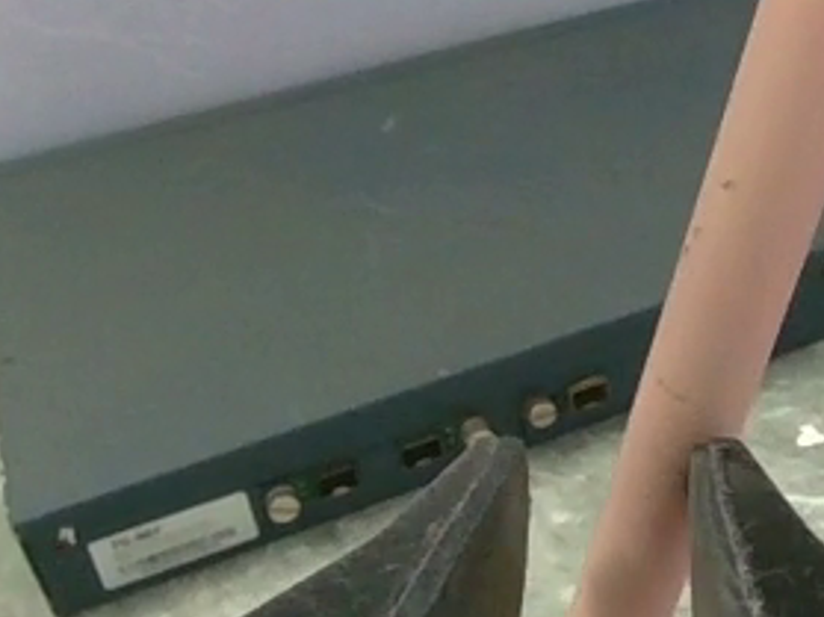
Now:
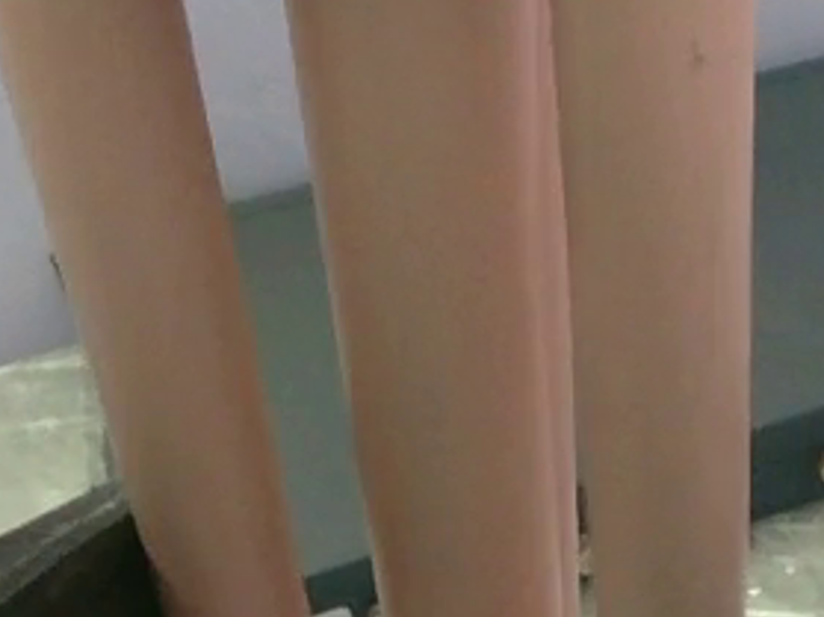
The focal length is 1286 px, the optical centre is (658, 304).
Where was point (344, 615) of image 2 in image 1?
[240, 501]
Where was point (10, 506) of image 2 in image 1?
out of view
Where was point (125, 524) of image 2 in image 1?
on the gripper
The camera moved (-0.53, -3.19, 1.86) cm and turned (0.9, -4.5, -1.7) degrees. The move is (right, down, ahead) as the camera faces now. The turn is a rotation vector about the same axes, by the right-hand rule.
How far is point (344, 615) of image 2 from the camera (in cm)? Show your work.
In image 1: (240, 501)
Lens distortion: small
Without the rotation = (240, 501) rotated by (-0.9, 4.5, 1.7) degrees = (342, 506)
Disparity in y = 506 - 615 = -109 px
Pixels from centre = 506 - 304 = 202 px
Depth = (focal length · move down - pixels from centre · move ahead) / disparity = (1286 · (-3.19) - 202 · 1.86) / (-109) = (-4102.34 - 375.72) / (-109) = -4478.06 / (-109) = 41.1 cm
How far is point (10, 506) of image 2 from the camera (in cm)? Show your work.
In image 1: out of view, so can't triangulate
Depth ≈ 51.2 cm
